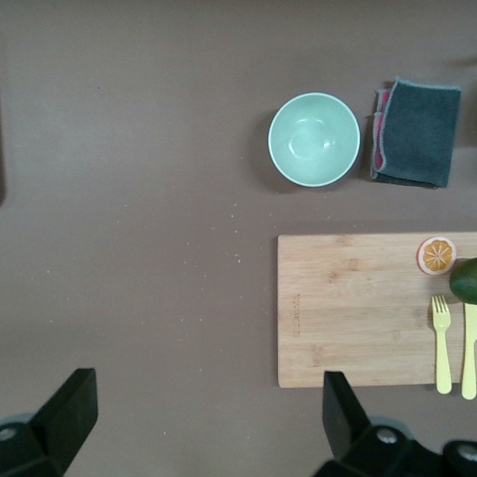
* **the cutting board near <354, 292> ahead of fingertips along the tool axis:** 401 mm
* **lateral gap from the gripper to the cutting board:** 186 mm right
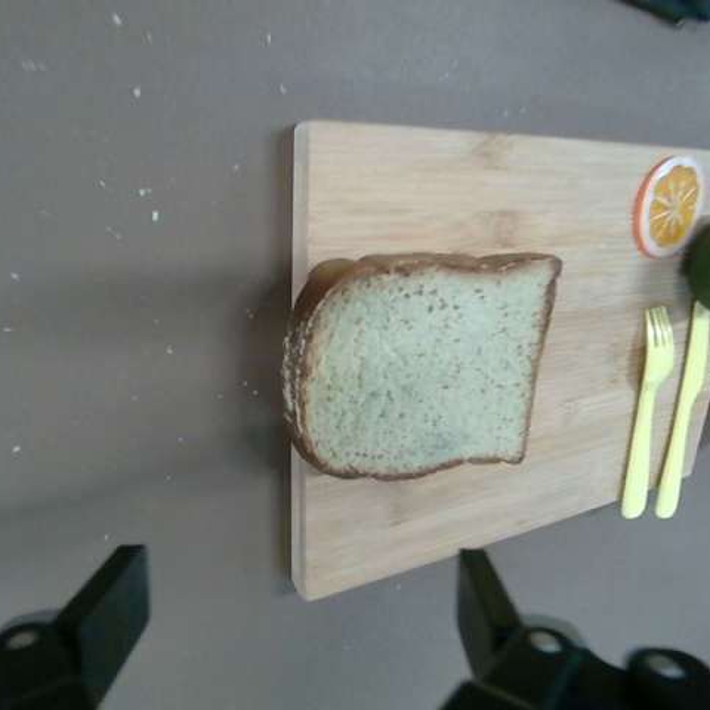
* **the knife ahead of fingertips along the tool axis:** 232 mm
* **lateral gap from the gripper to the bread slice near <411, 351>:** 42 mm right
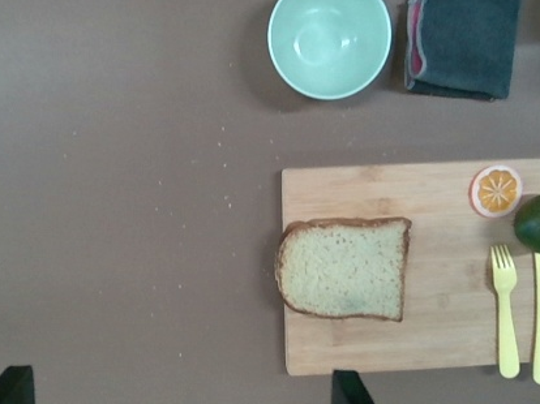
* **the bread slice near <341, 267> ahead of fingertips along the tool axis:** 373 mm
* **lateral gap from the gripper to the bread slice near <341, 267>:** 143 mm right
